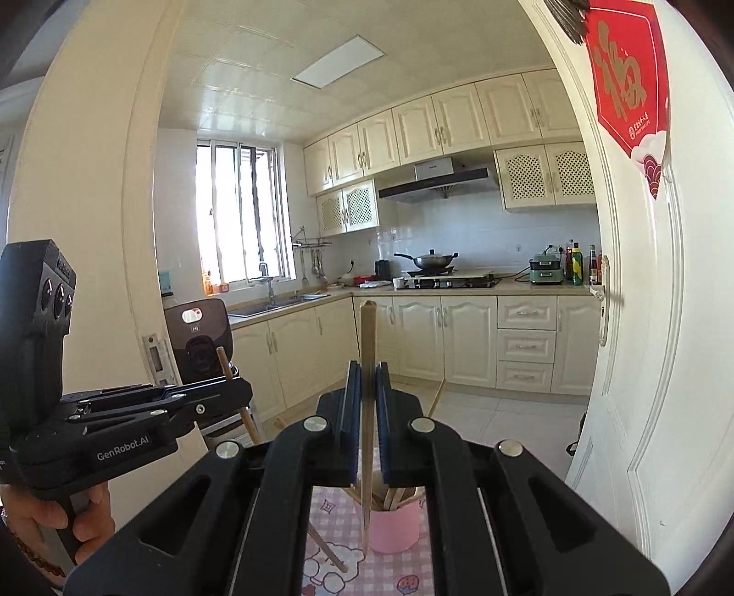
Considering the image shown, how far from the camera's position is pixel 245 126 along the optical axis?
1974mm

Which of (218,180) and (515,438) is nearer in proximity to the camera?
(515,438)

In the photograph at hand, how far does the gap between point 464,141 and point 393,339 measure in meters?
1.616

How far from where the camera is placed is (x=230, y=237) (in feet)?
7.281

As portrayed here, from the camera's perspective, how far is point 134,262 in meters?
0.335

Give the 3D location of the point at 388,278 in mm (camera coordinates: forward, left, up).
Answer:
(2708, -212, 187)

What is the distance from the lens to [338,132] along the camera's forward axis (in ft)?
7.713

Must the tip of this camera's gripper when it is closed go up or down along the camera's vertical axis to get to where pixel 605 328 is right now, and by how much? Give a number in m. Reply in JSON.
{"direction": "down", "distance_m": 0.045}

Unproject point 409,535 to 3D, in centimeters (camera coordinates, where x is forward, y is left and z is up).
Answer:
(26.3, -5.6, -30.1)

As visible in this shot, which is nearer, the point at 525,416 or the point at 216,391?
the point at 216,391

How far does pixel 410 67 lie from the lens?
4.679 ft

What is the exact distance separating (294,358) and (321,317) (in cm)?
38.9

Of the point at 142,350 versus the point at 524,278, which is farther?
the point at 524,278

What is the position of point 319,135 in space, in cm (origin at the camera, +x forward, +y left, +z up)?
(246.8, 46.9, 163.1)

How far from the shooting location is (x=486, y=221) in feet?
6.919

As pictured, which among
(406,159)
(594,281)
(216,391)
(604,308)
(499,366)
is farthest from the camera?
(406,159)

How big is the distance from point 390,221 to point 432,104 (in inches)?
45.26

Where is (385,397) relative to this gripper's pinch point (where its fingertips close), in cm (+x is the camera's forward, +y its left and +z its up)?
(-3.4, -0.6, 0.2)

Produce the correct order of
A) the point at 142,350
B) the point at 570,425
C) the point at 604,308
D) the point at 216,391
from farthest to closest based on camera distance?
the point at 570,425 → the point at 604,308 → the point at 142,350 → the point at 216,391

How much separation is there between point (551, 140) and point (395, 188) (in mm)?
1250

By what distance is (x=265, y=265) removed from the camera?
2.351 meters

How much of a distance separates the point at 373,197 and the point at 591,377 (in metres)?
2.234

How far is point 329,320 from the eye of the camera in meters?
2.199

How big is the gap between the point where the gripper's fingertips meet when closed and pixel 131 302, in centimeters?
42.4

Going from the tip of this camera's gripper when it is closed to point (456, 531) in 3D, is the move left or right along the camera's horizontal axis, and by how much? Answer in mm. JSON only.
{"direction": "right", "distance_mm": 17}

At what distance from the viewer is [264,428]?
5.412ft

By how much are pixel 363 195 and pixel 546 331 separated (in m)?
1.885
